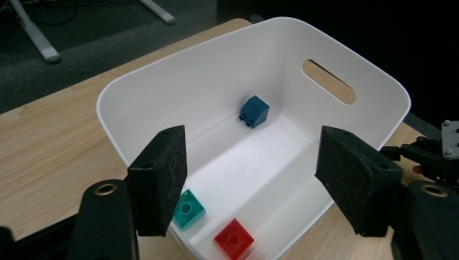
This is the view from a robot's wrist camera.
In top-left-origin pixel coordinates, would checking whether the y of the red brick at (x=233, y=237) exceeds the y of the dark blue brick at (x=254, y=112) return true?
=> Yes
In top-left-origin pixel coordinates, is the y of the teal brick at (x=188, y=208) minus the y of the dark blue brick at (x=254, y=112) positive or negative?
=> Positive
